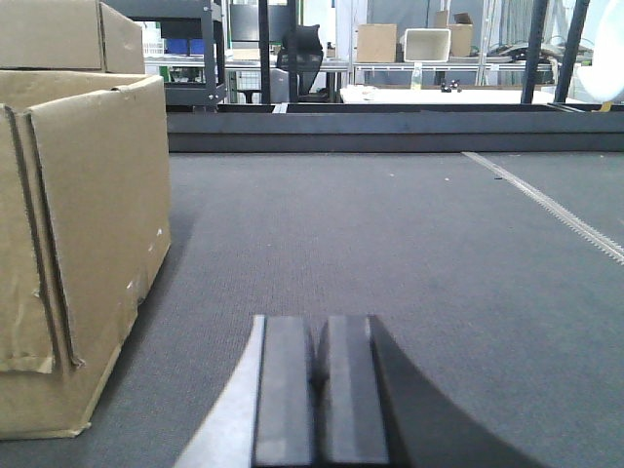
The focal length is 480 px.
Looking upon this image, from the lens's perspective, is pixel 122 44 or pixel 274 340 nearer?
pixel 274 340

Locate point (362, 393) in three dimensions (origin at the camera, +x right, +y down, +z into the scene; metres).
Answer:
(0.009, 0.030, 0.084)

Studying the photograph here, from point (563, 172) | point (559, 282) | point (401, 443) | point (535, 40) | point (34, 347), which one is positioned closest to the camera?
point (401, 443)

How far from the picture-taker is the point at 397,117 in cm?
97.6

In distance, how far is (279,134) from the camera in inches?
38.25

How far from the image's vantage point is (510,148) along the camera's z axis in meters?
1.00

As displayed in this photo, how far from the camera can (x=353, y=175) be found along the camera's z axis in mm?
823

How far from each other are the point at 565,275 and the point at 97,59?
90.1 centimetres

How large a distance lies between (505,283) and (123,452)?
0.37m

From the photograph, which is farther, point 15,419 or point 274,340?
point 15,419

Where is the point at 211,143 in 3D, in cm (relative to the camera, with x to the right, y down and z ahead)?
(-20.1, -15.1, 97.5)

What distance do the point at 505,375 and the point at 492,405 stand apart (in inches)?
1.37

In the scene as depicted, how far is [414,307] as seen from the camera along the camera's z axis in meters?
0.44

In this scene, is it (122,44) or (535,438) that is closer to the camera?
(535,438)

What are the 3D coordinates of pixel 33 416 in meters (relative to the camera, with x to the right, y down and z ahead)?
(-0.163, 0.117, 0.285)

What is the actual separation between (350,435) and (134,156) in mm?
358

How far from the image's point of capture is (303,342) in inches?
3.82

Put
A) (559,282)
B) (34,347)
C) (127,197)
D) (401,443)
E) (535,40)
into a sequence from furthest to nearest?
(535,40), (559,282), (127,197), (34,347), (401,443)

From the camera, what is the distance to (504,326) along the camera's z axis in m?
0.41

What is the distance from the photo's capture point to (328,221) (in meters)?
0.63

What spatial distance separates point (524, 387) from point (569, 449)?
0.05 m

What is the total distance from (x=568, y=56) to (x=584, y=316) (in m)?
1.69

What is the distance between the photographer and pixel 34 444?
29.4 cm
